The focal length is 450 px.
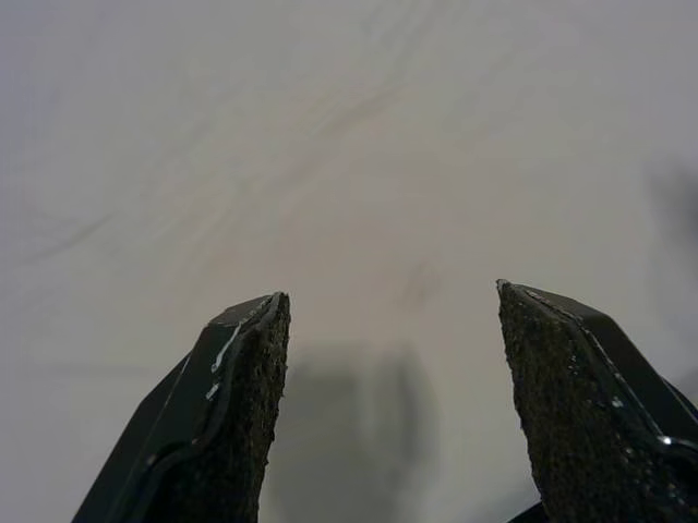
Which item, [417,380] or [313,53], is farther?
[313,53]

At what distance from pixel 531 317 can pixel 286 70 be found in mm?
346

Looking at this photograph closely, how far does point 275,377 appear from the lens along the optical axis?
0.317 ft

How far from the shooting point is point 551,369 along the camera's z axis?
78mm

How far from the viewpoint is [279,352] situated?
0.100 metres

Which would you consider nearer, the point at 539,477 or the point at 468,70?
the point at 539,477

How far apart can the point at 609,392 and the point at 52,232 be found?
0.410 meters

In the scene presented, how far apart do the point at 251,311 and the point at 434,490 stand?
0.210 meters

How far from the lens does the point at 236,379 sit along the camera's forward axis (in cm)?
7.0

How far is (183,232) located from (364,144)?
152 millimetres

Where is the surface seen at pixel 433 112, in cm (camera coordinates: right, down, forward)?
(6.0, -11.1, 33.2)

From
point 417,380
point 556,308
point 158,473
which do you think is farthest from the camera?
point 417,380

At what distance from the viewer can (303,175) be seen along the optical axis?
1.095 ft

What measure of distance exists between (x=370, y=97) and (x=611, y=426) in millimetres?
324

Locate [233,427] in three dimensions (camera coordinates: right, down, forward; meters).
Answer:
(-0.018, 0.025, 0.068)

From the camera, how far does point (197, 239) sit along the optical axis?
332 mm

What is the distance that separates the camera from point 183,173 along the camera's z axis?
35.6cm

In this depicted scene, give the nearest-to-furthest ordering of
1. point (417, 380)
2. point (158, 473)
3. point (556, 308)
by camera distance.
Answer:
point (158, 473)
point (556, 308)
point (417, 380)

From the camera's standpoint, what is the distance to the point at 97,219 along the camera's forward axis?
14.02 inches

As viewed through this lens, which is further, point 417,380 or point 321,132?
point 321,132

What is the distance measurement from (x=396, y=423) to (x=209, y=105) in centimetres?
29.4

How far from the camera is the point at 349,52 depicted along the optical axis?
36.6cm

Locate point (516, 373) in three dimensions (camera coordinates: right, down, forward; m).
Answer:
(0.035, 0.024, 0.096)
